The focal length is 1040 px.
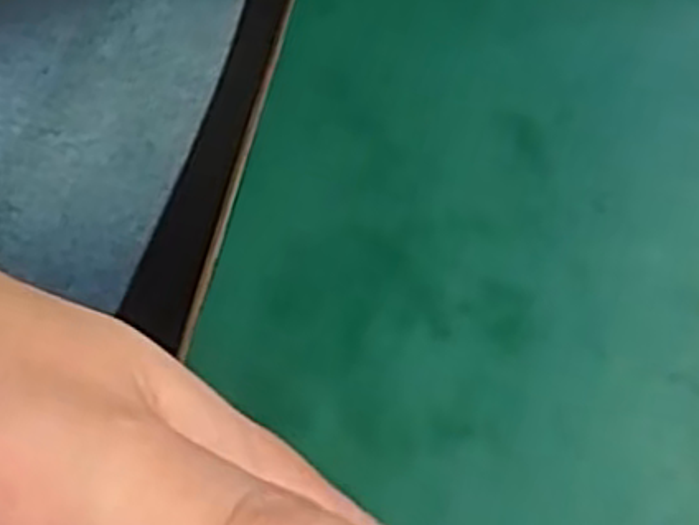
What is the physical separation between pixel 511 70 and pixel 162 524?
0.234 metres

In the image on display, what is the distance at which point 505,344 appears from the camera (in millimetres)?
307

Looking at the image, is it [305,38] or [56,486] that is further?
[305,38]

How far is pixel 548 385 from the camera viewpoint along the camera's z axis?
0.303 m

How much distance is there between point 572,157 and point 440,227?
0.160 feet

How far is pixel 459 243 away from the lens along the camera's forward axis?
0.318m

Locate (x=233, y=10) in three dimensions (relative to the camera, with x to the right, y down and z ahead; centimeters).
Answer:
(-4.9, -10.6, 42.9)

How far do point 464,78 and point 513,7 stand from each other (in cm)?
3.3

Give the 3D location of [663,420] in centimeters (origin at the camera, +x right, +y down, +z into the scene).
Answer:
(8.9, 4.4, 29.9)

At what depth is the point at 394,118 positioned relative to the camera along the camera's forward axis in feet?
1.098

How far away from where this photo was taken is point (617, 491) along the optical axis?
293 mm

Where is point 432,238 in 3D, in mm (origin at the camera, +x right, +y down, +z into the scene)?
(26, -8, 319)

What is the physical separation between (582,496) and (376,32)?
162 millimetres

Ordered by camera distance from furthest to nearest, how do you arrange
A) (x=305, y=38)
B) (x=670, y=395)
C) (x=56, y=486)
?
(x=305, y=38), (x=670, y=395), (x=56, y=486)

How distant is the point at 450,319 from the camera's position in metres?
0.309

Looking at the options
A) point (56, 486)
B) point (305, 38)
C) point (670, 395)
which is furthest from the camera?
point (305, 38)

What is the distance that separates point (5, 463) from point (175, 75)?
11.52 inches

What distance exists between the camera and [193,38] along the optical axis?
0.421m

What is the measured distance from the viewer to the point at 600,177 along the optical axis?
1.066ft

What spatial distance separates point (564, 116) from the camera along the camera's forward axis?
333 millimetres

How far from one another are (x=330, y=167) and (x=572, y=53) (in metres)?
0.091
